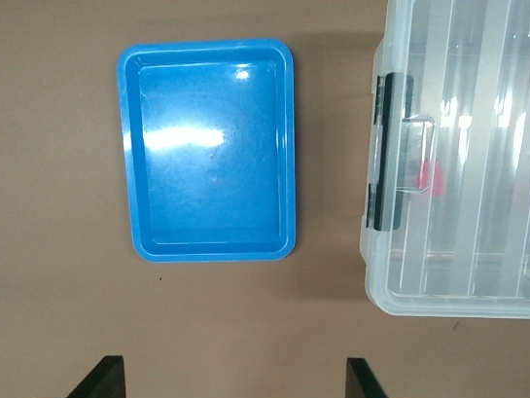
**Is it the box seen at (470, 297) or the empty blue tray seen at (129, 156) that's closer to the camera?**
box

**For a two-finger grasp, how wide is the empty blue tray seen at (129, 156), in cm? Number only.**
26.6

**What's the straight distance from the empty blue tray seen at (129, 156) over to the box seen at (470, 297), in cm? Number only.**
52.8

